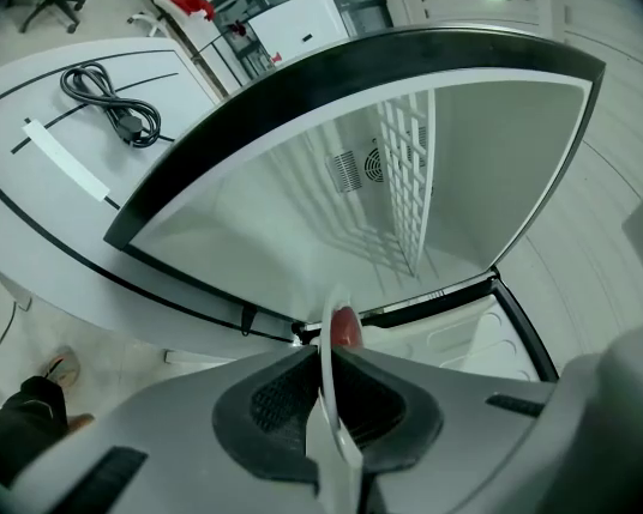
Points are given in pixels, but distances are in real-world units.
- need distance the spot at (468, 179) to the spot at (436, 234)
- I'd say 14.7 cm.
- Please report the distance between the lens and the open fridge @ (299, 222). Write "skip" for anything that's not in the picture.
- Maybe 40.6 cm.
